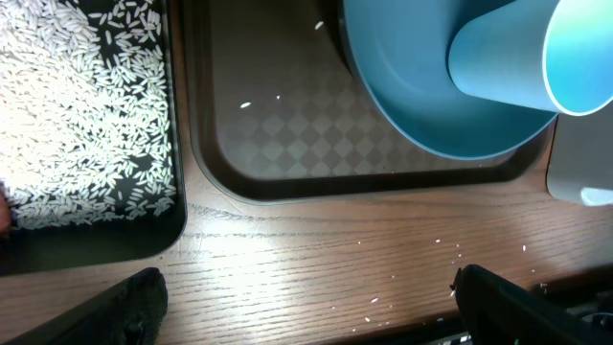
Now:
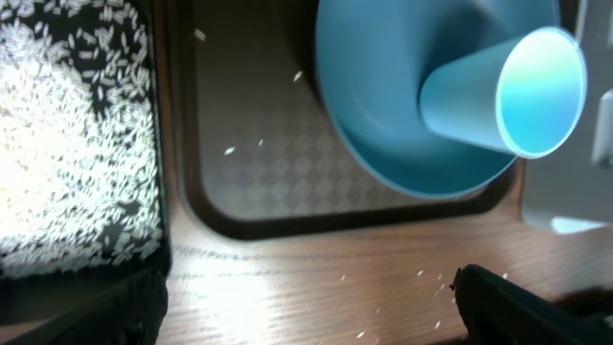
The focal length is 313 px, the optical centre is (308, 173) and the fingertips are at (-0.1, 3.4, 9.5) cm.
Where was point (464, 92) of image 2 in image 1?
[503, 43]
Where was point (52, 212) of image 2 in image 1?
[63, 163]
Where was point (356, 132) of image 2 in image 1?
[381, 89]
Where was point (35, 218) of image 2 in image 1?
[47, 169]
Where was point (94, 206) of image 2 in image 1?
[106, 159]
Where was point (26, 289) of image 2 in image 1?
[40, 240]
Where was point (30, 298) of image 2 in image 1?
[44, 249]
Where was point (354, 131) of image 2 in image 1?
[379, 88]
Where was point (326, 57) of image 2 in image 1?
[351, 5]
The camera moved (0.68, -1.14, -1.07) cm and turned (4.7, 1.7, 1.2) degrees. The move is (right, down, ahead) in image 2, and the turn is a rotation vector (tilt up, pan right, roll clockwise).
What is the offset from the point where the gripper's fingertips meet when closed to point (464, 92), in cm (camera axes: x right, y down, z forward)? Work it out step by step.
Same point in image 1: (503, 43)
Lens distortion: small
Without the rotation = (503, 43) rotated by (-4.7, -1.7, -1.2) degrees = (482, 70)
Parallax in y = 70 - 92 = -22 px
Pixels from centre = 70 - 173 = -103 px
Depth = (focal length * move down - pixels from centre * move ahead) / parallax = (313 * (-1.14) - (-103) * (-1.07)) / (-22) = (-356.82 - 110.21) / (-22) = -467.03 / (-22) = 21.2 cm
Right of the camera = (x - centre x) * depth / focal length = (464 - 308) * 21.2 / 313 = 10.6 cm
Down from the camera = (y - centre y) * depth / focal length = (92 - 173) * 21.2 / 313 = -5.5 cm
Offset = (right, down, depth) - fingertips = (10.6, -5.5, 21.2) - (-0.1, 3.4, 9.5) = (10.7, -8.9, 11.7) cm
Between the fingers? no
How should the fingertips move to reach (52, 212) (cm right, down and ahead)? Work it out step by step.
Same point in image 1: (63, 163)
Lens distortion: small
Without the rotation = (63, 163) rotated by (-4.7, -1.7, -1.2) degrees = (47, 194)
Parallax in y = 194 - 212 = -18 px
Pixels from centre = 194 - 173 = 21 px
Depth = (focal length * move down - pixels from centre * move ahead) / parallax = (313 * (-1.14) - 21 * (-1.07)) / (-18) = (-356.82 - (-22.47)) / (-18) = -334.35 / (-18) = 18.6 cm
Right of the camera ≈ -15.5 cm
Down from the camera ≈ 2.4 cm
Offset = (right, down, depth) - fingertips = (-15.5, 2.4, 18.6) - (-0.1, 3.4, 9.5) = (-15.4, -1.0, 9.1) cm
Between the fingers? no
